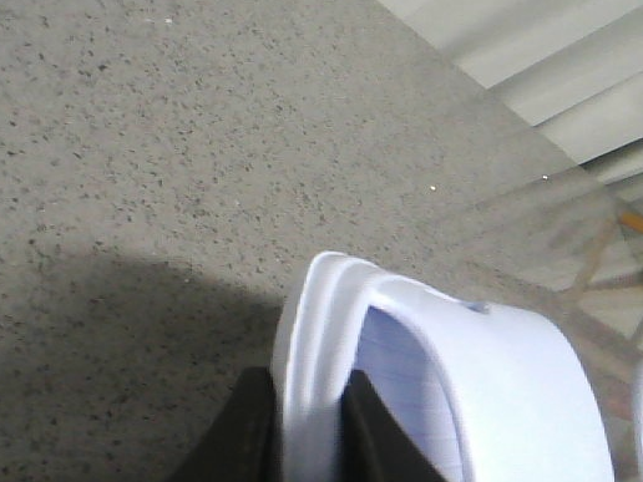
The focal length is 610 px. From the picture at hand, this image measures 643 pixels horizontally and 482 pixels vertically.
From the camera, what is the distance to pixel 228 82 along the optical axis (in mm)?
311

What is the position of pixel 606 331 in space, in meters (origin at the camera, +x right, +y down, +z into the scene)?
(0.319, 0.102, 0.704)

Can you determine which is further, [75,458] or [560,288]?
[560,288]

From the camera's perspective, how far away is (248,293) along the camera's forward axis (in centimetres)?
27.2

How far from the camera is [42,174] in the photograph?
0.21m

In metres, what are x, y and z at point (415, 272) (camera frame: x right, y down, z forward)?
(0.061, 0.020, 0.400)

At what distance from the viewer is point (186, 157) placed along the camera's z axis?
0.886 feet

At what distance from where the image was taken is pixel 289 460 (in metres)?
0.10

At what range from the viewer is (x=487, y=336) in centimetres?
14.2

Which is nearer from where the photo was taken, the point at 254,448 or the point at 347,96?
the point at 254,448

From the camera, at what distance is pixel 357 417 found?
0.306 feet

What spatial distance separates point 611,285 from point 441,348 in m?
0.74

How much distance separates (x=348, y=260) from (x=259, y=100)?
209 millimetres

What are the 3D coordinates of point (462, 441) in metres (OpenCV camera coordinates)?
(0.027, 0.039, 0.121)

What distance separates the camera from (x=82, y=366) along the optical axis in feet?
0.66

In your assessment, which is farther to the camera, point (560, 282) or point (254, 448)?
point (560, 282)

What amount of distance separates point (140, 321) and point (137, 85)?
10.4cm

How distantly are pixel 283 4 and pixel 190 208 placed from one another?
180mm

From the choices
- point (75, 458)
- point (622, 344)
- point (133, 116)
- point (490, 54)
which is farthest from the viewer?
point (622, 344)

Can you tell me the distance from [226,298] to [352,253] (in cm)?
10.7

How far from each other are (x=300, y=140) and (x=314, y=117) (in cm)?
2.6

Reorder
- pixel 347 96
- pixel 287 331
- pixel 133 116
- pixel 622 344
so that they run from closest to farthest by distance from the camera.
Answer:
pixel 287 331, pixel 133 116, pixel 347 96, pixel 622 344

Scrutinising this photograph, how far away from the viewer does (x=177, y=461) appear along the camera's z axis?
0.710 feet
